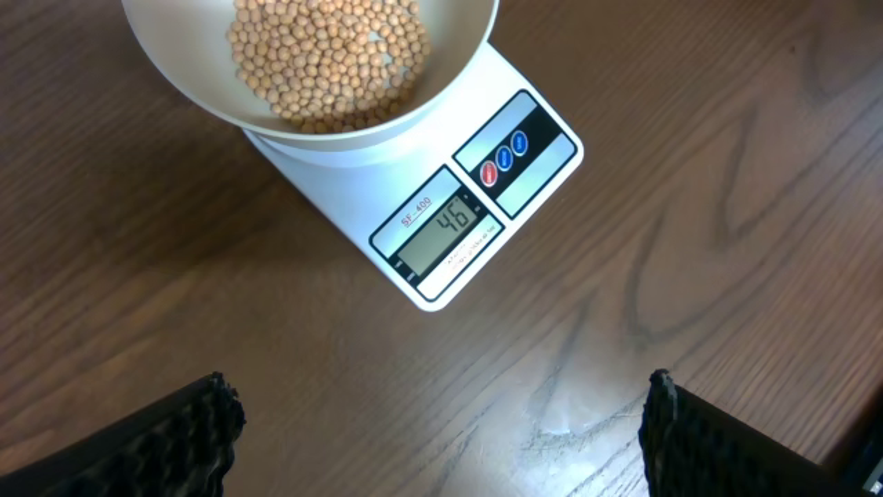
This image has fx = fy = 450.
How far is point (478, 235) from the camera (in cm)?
27.9
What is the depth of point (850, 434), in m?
0.304
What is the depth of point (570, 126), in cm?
31.2
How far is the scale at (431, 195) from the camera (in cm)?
28.7
